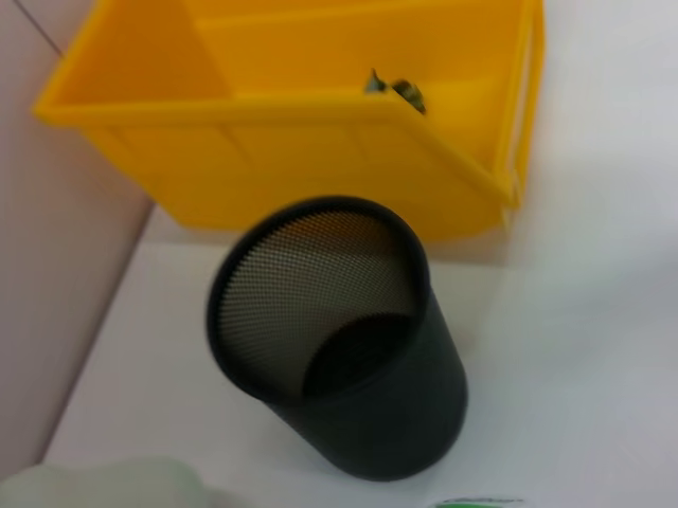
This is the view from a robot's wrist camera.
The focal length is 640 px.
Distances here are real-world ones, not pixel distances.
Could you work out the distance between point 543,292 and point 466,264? around 41 mm
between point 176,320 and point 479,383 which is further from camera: point 176,320
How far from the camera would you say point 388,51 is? around 387 mm
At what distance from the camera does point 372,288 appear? around 303 mm
